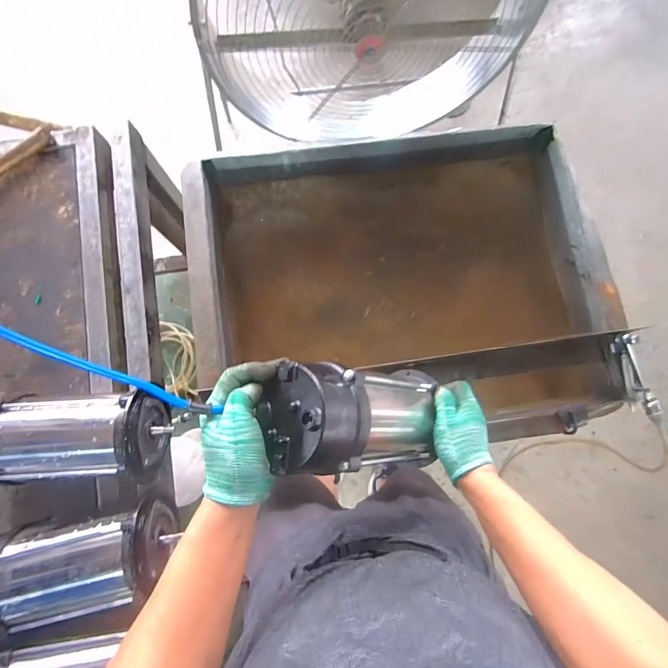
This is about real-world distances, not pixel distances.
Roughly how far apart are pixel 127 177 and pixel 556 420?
876 millimetres

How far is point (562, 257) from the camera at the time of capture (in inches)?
28.30

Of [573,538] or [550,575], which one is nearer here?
[550,575]

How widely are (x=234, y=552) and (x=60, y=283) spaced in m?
0.57

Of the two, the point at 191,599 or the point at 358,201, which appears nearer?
the point at 191,599

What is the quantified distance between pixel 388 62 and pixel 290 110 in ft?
0.96

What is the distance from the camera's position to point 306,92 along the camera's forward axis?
100.4cm

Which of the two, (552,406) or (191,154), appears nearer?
(552,406)

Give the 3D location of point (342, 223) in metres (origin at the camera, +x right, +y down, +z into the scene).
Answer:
(0.018, -0.246, 0.793)

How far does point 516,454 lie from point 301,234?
46.56 inches

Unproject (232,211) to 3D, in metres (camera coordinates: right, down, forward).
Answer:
(-0.211, -0.256, 0.747)

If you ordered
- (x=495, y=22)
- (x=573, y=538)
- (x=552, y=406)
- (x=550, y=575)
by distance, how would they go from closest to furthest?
(x=550, y=575) < (x=552, y=406) < (x=495, y=22) < (x=573, y=538)

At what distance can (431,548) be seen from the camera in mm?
434

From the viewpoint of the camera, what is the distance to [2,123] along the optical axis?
0.72m

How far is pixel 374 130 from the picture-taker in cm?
121.0

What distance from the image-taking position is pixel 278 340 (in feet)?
2.68

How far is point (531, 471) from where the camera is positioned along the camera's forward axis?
4.450 feet

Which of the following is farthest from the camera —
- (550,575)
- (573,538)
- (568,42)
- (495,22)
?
(568,42)

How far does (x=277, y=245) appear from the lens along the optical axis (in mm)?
793

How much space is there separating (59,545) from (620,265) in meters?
2.10

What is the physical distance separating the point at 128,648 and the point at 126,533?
18.2 cm

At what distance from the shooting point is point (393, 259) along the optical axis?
823 mm

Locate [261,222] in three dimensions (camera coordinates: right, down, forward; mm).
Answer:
(-157, -241, 772)
